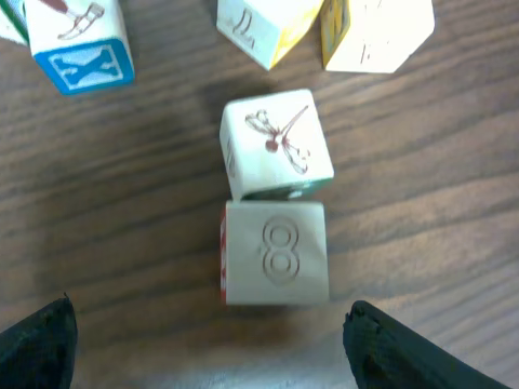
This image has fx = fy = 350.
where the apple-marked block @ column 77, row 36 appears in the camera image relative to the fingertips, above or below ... above
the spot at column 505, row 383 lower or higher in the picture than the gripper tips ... lower
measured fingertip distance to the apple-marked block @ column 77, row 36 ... 0.101 meters
